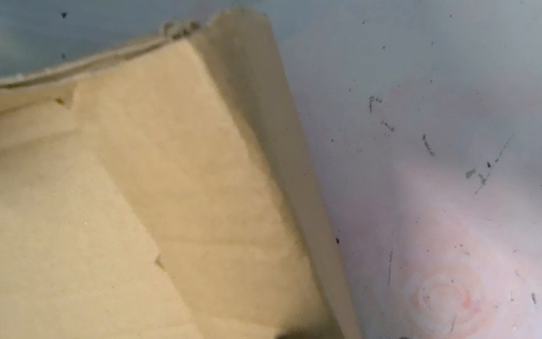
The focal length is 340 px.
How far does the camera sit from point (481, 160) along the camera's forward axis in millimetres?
142

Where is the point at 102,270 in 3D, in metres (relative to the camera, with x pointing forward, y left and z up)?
(0.192, 0.080, -0.047)

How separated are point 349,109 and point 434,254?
7.5 centimetres

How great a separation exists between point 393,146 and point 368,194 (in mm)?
24

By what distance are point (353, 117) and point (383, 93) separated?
1.8 centimetres

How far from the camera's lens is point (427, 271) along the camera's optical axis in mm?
152

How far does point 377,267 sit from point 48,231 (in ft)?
0.534

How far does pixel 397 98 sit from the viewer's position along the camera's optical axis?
150 mm

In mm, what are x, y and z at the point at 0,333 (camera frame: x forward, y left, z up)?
(216, 139, -81)

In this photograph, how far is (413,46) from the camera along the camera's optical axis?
14.7 centimetres

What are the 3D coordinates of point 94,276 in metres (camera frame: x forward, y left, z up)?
(0.194, 0.085, -0.050)

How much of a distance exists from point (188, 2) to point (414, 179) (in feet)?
0.438

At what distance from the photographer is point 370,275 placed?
0.160 m

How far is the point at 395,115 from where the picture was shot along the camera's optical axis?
0.151 metres

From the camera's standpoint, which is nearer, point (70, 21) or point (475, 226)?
point (475, 226)

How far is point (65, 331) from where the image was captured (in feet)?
0.673

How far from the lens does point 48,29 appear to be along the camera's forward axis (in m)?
0.197

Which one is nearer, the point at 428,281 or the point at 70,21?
the point at 428,281

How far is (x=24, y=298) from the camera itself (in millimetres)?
207

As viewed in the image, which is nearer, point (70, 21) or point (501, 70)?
point (501, 70)
